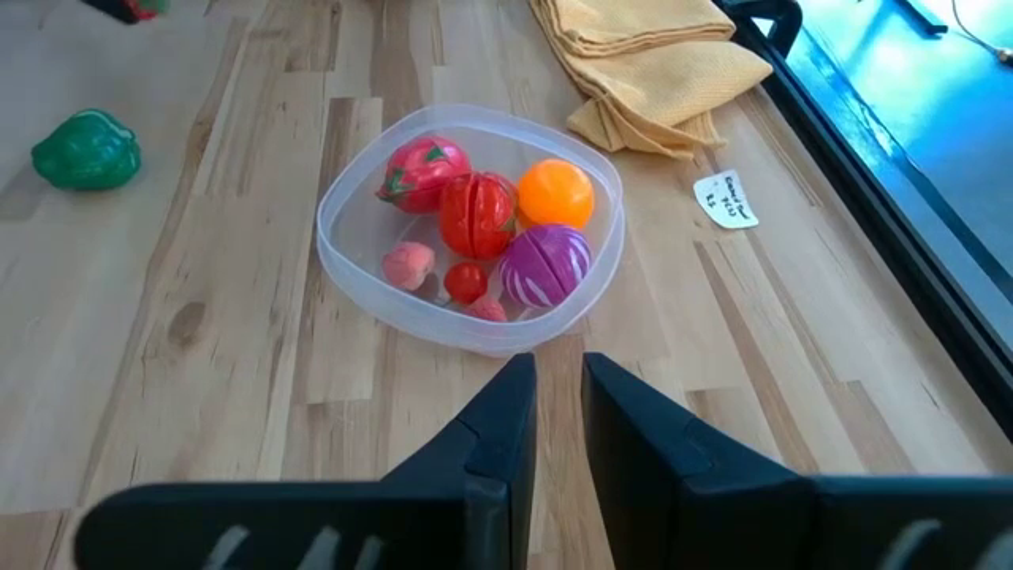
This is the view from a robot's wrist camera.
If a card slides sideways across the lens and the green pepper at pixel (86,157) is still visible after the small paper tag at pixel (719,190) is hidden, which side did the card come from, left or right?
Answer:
Right.
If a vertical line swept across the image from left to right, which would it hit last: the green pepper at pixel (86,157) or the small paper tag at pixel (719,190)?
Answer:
The small paper tag.
